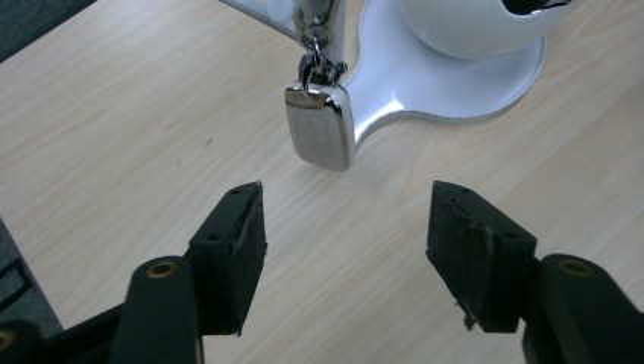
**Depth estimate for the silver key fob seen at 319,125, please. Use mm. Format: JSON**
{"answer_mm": 201}

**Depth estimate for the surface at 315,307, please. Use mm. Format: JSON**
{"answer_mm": 268}

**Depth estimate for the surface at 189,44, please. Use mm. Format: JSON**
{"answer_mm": 326}

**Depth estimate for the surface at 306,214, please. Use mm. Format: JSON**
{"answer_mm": 285}

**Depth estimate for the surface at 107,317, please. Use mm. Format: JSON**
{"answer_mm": 63}

